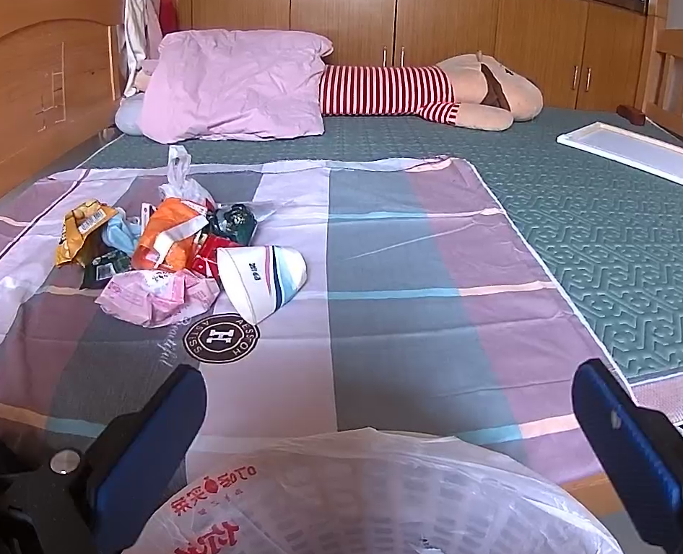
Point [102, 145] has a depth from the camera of 108 centimeters.
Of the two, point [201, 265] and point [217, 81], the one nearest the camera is point [201, 265].
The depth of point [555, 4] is 130 centimeters.
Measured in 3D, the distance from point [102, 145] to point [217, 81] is 38 centimeters.
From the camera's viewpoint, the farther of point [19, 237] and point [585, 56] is point [585, 56].
